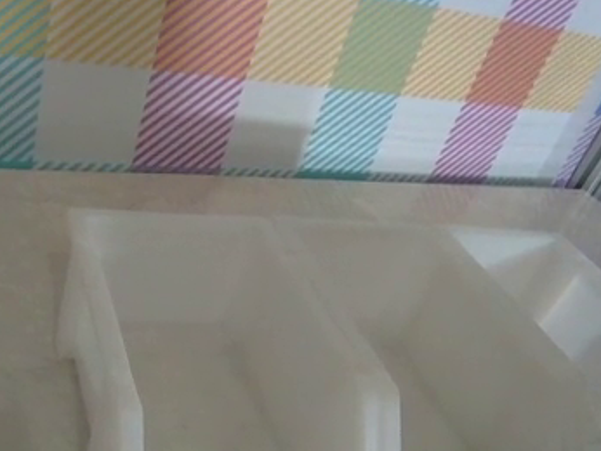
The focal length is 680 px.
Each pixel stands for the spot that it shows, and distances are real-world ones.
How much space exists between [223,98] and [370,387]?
14.08 inches

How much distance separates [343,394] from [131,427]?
10.6cm

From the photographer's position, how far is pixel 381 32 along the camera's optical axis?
2.123 ft

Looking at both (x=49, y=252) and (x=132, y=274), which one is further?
(x=49, y=252)

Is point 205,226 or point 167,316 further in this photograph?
point 167,316

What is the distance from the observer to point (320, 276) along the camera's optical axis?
374mm

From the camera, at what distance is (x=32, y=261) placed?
0.425 m

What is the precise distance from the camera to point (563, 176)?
36.05 inches

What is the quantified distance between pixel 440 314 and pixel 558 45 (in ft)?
1.470

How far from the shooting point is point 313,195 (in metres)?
0.641

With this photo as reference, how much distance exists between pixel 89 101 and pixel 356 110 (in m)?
0.266

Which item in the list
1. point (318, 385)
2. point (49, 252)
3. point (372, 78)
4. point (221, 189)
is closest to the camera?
point (318, 385)

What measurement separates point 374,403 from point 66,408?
156 millimetres

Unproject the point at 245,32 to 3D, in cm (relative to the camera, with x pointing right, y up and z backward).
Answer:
(-4.7, 16.0, -57.6)

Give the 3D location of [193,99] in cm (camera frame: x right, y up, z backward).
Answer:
(-9.3, 10.8, -58.7)

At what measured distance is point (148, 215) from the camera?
1.209 ft

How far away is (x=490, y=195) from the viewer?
777mm

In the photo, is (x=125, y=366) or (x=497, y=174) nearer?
(x=125, y=366)

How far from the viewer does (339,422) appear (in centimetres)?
31.8

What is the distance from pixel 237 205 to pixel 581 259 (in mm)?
262

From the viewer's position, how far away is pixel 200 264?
15.55 inches

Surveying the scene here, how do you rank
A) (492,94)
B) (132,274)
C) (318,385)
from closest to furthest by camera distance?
(318,385) < (132,274) < (492,94)

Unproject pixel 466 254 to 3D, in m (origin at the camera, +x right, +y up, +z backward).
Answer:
(0.104, -0.019, -0.451)
